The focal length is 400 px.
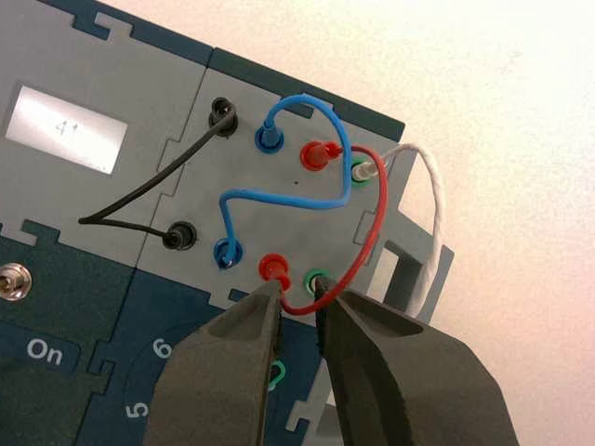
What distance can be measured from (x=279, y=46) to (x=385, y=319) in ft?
0.779

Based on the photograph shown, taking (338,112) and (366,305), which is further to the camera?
(338,112)

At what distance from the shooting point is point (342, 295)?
119 mm

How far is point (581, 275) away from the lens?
1.076 ft

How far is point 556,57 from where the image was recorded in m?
0.313

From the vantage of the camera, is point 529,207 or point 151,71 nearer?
point 151,71

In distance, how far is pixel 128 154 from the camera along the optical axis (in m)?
0.182

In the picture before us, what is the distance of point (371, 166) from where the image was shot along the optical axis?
180 mm

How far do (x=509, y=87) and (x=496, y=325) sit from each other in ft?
0.605

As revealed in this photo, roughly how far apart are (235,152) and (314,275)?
72mm

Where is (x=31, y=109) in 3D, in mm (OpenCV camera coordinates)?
(-123, -53, 174)

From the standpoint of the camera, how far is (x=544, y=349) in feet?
1.067

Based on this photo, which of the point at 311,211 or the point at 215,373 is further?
the point at 311,211

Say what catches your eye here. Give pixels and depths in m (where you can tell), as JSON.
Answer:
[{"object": "display", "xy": [67, 128], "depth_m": 0.177}, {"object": "red wire", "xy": [379, 214]}]

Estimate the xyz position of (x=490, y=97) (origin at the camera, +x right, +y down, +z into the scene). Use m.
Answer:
(0.146, -0.096, 0.307)

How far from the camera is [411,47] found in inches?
11.62

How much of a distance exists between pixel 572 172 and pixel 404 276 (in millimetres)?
201

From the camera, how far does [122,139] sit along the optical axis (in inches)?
7.14
